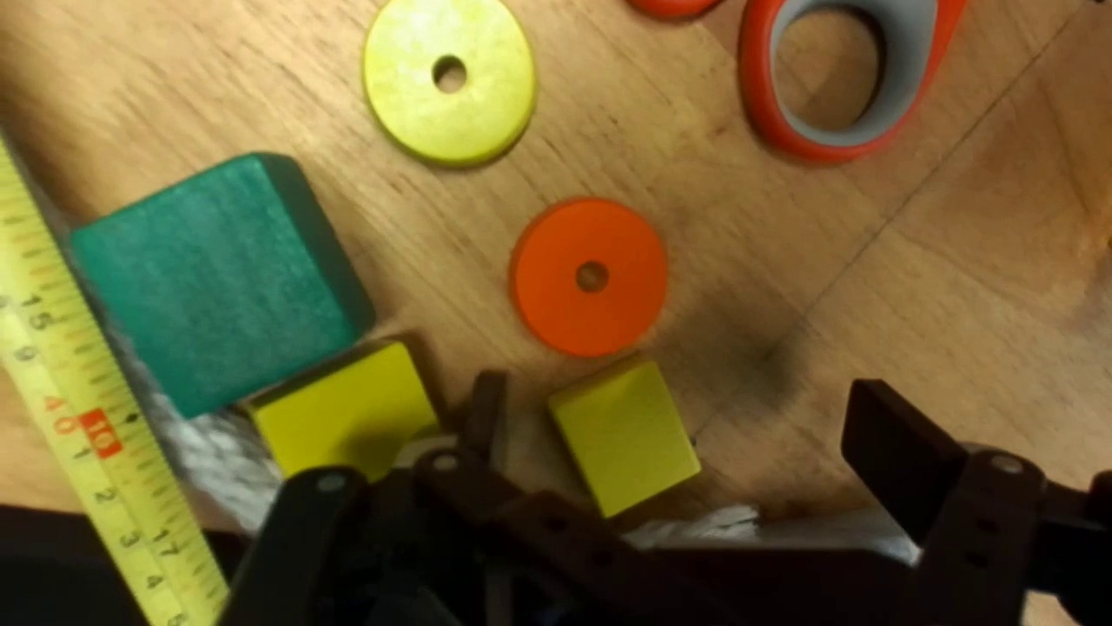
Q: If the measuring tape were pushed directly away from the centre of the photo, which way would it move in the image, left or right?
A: left
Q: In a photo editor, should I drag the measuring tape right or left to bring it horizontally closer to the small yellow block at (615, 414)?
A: right
